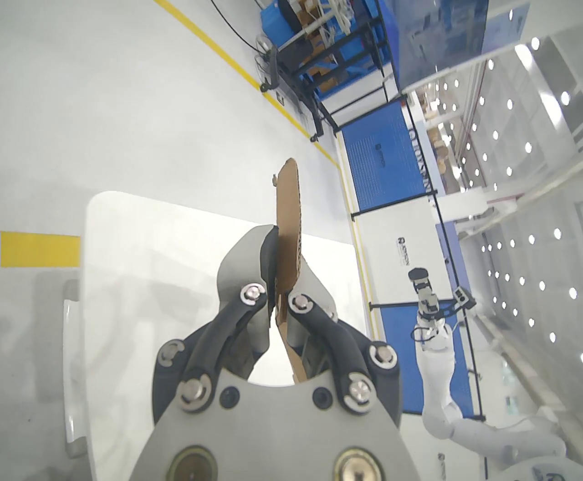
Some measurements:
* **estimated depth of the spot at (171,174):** 100.2cm.
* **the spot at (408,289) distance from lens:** 297.5cm.
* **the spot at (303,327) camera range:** 8.2cm.
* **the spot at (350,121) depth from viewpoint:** 363.1cm.
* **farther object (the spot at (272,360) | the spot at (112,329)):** The spot at (272,360).
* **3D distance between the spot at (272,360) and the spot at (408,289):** 317.2cm.
